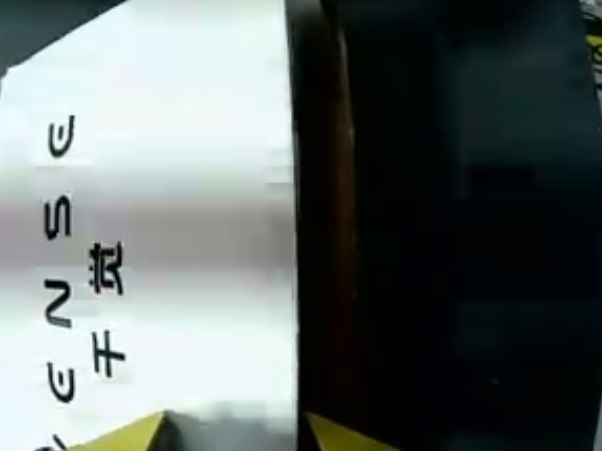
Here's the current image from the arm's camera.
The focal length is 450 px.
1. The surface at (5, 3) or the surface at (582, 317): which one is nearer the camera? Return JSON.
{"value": "surface at (582, 317)"}
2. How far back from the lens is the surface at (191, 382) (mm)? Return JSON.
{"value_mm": 96}
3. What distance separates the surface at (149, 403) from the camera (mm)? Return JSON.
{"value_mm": 100}
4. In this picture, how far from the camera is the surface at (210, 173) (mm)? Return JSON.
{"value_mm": 99}
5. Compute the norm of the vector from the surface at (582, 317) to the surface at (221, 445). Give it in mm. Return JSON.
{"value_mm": 123}
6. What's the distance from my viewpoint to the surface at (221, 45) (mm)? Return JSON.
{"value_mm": 101}
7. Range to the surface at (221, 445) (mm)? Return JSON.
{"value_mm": 92}
